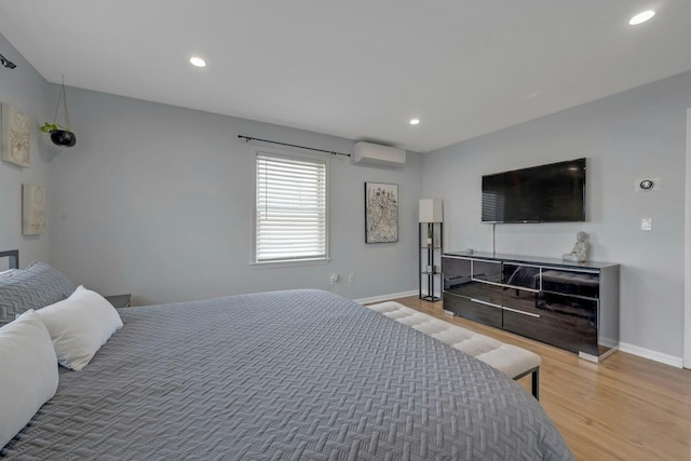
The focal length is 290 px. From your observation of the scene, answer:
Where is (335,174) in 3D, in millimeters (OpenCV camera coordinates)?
(-145, -795, 4082)

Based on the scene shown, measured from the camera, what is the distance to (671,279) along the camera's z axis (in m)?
2.50

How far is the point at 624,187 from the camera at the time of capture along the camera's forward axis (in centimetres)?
277

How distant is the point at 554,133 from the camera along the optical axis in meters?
3.28

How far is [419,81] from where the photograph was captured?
8.42 feet

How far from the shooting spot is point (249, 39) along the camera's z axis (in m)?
2.01

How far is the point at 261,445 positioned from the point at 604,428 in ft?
6.91

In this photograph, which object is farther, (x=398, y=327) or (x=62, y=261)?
(x=62, y=261)

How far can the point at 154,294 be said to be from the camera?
119 inches

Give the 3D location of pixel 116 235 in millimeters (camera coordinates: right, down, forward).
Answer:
(-2276, 54, 2859)

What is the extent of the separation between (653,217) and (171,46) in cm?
425

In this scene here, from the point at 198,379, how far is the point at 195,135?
2.91 meters

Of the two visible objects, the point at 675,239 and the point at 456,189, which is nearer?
the point at 675,239

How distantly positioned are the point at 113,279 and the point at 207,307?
1.66 m

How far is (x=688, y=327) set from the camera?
2.40 metres

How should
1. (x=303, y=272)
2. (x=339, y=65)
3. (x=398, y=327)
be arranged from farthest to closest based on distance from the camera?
(x=303, y=272), (x=339, y=65), (x=398, y=327)

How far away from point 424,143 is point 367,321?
11.4 ft

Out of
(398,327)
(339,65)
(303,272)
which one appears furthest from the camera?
(303,272)

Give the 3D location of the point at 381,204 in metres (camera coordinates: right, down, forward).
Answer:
(0.56, -0.40, 4.46)

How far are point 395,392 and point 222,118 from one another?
11.2ft

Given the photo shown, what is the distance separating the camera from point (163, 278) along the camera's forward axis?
306 cm

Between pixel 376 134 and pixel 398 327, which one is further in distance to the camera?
pixel 376 134

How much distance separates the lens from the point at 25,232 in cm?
223
